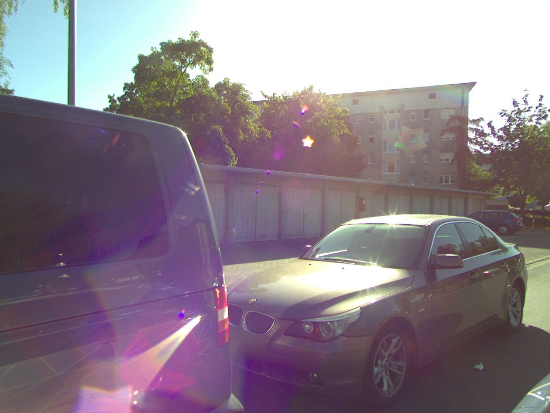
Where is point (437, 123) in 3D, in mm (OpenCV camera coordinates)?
(20214, -9991, 48603)

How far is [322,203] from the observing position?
17870mm

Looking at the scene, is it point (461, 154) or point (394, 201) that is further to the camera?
point (461, 154)

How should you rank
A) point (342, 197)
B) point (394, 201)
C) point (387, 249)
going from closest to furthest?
point (387, 249), point (342, 197), point (394, 201)

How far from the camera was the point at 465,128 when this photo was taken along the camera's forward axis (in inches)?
1677

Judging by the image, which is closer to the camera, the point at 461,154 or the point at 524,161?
the point at 524,161

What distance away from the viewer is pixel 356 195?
1976 centimetres

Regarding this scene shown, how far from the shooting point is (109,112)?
1.49 meters

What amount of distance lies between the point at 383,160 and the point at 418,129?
18.2 ft

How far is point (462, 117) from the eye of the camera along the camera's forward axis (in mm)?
43525

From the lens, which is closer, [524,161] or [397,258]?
[397,258]

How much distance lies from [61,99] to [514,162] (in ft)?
124

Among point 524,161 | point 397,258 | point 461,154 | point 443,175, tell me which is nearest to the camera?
point 397,258

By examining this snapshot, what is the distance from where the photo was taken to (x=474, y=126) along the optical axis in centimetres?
4369

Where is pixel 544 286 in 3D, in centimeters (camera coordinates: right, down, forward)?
(529, 152, 782)

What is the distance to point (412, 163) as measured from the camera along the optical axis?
49.3 metres

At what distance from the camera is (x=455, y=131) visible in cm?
4821

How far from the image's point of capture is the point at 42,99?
1351 millimetres

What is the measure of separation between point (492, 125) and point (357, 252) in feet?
126

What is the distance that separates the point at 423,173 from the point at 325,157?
21636 mm

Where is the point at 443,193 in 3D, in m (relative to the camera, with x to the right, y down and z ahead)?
(11.56, -0.86, 26.77)

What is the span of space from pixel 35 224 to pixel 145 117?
0.75 m

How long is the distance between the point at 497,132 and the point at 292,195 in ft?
94.1
